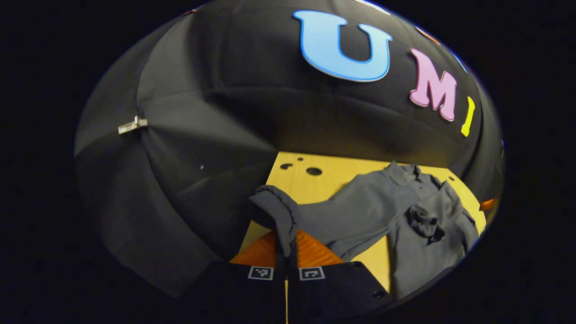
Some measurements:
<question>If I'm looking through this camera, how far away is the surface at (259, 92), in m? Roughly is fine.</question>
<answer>0.37 m</answer>
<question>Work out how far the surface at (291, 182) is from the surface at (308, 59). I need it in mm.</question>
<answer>403 mm</answer>
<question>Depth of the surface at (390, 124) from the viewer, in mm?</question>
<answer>402 mm</answer>
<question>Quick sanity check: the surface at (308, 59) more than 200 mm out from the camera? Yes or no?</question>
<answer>yes</answer>
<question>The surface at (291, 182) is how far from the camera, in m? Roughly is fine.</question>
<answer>0.42 m</answer>
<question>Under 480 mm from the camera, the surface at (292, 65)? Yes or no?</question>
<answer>yes</answer>
